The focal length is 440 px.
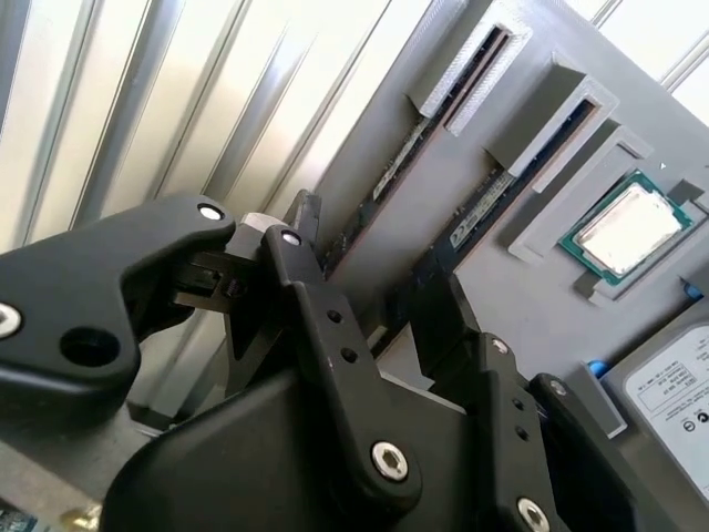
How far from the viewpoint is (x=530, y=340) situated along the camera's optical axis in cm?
21.1

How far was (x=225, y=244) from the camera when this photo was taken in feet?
0.333

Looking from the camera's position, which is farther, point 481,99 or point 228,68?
point 228,68

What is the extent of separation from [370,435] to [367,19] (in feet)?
0.429

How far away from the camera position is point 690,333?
0.626 feet

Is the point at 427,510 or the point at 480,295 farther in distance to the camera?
the point at 480,295

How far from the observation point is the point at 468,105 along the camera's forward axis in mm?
130

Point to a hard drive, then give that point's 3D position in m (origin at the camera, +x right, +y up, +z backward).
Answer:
[677, 389], at (0.139, -0.053, -0.186)

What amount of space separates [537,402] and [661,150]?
11.7 cm

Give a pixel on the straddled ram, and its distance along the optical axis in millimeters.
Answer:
(387,194), 142 millimeters

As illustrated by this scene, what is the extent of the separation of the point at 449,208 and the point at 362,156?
0.040 meters

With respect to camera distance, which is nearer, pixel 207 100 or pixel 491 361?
pixel 491 361

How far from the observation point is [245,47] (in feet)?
0.482

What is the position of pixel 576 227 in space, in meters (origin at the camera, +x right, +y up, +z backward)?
(0.087, 0.014, -0.169)

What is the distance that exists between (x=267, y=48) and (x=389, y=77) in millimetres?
42

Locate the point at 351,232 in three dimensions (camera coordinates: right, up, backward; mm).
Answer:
(-1, 12, -163)

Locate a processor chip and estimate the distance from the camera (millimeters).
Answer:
(625,234), 168 millimeters

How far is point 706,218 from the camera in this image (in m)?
0.168

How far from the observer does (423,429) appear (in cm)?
8.1

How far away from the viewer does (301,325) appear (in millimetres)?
84
